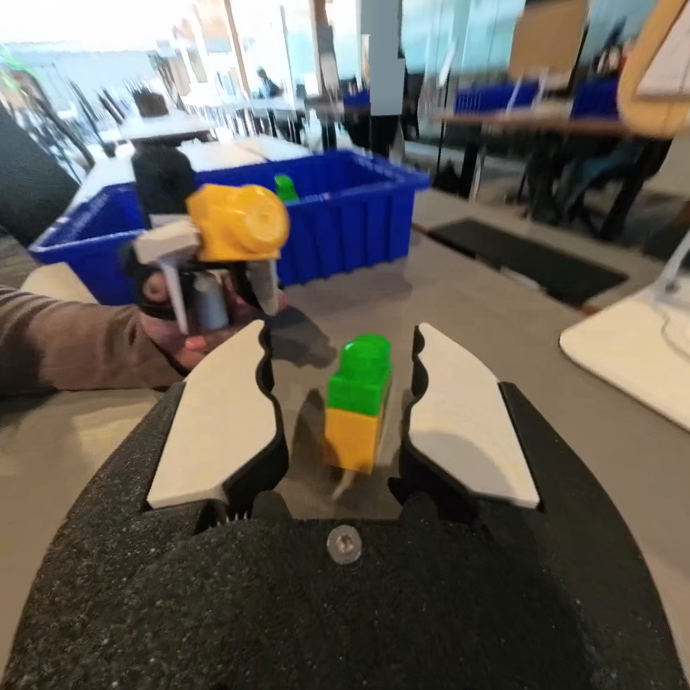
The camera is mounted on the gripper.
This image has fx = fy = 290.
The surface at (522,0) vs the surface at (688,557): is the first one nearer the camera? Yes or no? no
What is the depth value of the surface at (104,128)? 351.3 centimeters
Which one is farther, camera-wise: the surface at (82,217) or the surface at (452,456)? the surface at (82,217)
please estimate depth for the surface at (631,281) 33.7 centimeters
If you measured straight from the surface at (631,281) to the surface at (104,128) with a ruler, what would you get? 521.2 centimeters
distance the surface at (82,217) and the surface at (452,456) 47.8 centimeters
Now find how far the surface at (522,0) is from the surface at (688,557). 497.6 centimeters
